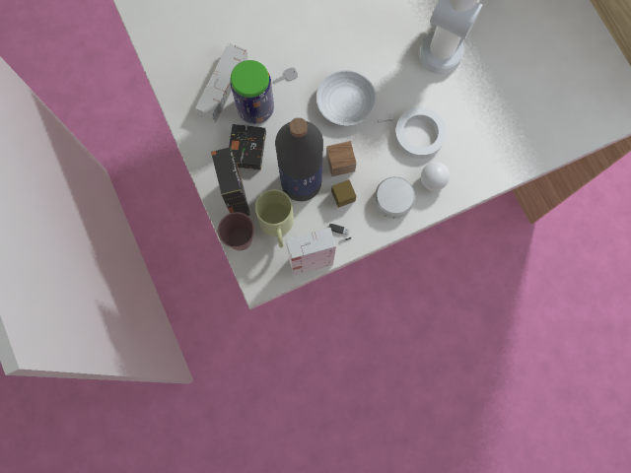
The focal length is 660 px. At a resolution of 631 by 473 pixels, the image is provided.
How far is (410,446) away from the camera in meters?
2.186

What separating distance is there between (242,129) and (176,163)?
104.6 cm

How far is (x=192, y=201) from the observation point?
7.789 feet

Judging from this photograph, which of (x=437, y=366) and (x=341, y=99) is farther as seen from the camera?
(x=437, y=366)

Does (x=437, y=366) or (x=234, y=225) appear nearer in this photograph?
(x=234, y=225)

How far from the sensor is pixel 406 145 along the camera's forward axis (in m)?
1.419

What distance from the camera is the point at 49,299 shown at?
45.37 inches

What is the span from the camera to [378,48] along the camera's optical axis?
1497 mm

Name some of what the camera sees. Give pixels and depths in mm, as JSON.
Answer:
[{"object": "box", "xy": [220, 84], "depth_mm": 1432}, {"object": "mug", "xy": [275, 212], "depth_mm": 1404}]

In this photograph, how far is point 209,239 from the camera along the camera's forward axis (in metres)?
2.342

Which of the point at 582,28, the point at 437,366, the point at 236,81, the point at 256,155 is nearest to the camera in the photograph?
the point at 236,81

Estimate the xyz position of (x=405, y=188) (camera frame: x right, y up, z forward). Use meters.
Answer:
(0.189, 0.100, 1.385)

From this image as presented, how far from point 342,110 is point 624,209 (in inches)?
55.46

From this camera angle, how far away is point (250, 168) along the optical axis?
1423 mm

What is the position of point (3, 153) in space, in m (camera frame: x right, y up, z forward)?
(-0.598, 0.160, 1.263)

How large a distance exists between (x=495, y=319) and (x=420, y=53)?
1.138 meters

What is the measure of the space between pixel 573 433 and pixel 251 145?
152.8 cm

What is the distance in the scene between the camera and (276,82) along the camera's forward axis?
1.475 meters
